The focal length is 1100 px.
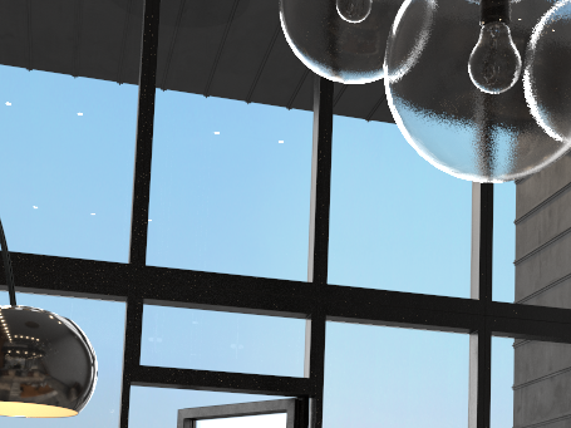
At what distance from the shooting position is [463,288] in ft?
18.3

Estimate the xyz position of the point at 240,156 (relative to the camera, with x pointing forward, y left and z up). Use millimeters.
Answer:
(5540, 213, 268)

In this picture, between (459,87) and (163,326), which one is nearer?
(459,87)

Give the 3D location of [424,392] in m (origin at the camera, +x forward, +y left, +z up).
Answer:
(5.38, -0.69, -0.87)

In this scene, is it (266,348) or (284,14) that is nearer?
(284,14)

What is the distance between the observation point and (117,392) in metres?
5.08

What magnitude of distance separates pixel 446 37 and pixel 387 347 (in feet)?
14.3

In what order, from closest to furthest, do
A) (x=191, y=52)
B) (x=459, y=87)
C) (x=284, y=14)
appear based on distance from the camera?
(x=459, y=87)
(x=284, y=14)
(x=191, y=52)

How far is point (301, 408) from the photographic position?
5219 mm

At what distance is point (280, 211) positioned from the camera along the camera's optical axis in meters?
5.50

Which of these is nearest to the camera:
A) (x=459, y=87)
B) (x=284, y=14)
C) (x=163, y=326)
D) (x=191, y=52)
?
(x=459, y=87)

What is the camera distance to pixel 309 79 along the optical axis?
5.73 m

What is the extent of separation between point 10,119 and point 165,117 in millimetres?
699

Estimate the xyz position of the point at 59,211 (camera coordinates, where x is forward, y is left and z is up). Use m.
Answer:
(5.28, 1.03, 0.00)

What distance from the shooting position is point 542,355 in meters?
5.57

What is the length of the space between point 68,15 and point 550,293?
2721mm

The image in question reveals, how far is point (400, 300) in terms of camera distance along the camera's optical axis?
538 centimetres

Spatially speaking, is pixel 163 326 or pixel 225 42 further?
pixel 225 42

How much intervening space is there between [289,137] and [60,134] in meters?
1.08

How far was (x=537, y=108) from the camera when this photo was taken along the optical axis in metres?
1.12

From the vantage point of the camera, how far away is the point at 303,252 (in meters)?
5.46

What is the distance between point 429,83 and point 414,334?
14.5 feet

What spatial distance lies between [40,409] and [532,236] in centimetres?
375
